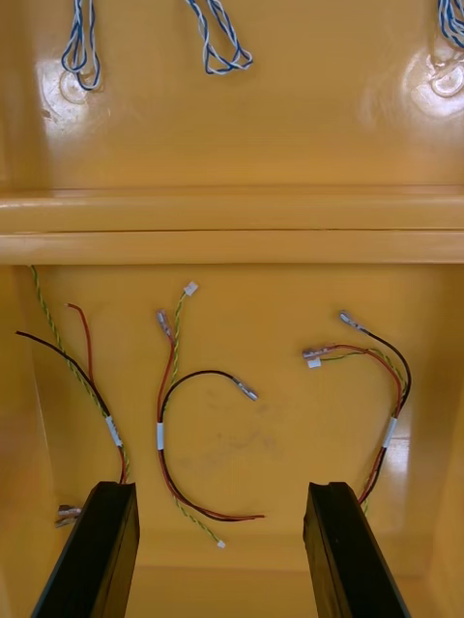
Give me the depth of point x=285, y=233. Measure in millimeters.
171 millimeters.
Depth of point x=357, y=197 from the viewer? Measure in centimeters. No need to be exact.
17 centimeters.
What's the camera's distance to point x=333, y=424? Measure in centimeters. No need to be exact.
27 centimeters.
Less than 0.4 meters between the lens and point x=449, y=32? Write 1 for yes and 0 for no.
1
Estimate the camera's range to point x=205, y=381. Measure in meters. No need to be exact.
0.26 meters.
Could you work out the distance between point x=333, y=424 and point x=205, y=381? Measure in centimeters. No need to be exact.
10 centimeters.
